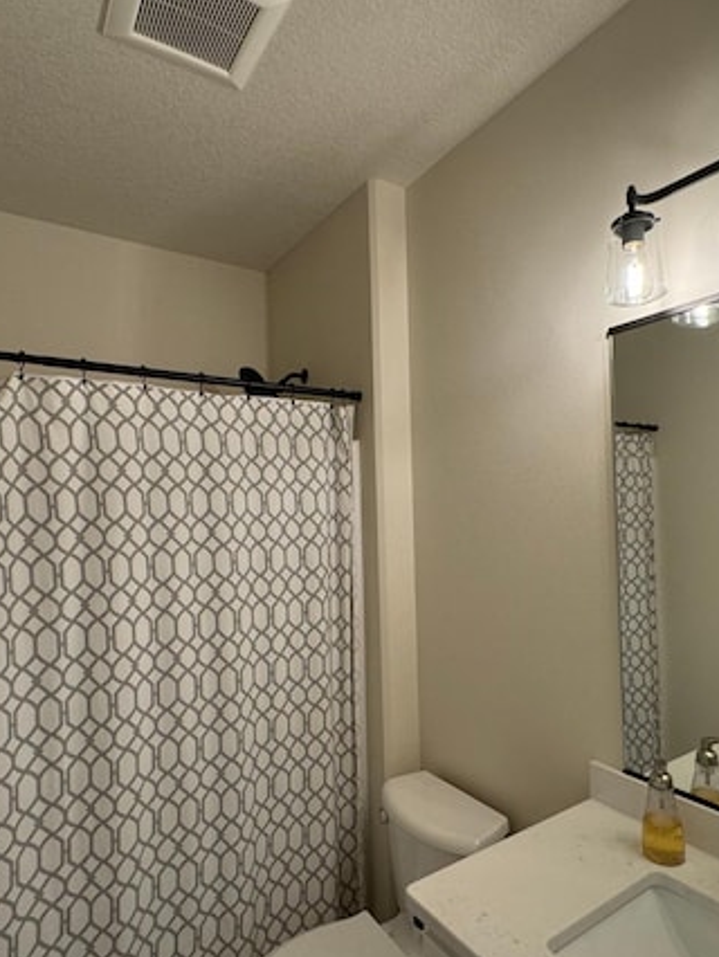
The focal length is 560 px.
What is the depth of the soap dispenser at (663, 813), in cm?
100.2
